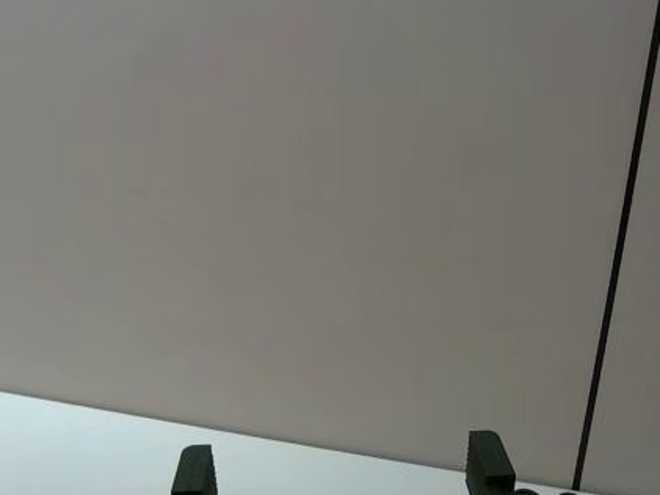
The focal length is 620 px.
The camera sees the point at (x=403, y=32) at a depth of 389 millimetres.
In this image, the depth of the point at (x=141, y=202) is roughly 463 millimetres.
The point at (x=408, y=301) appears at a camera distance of 435 millimetres.
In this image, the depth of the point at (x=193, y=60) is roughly 426 millimetres.
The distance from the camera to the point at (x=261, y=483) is 431 millimetres.
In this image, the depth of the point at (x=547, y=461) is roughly 440 millimetres.
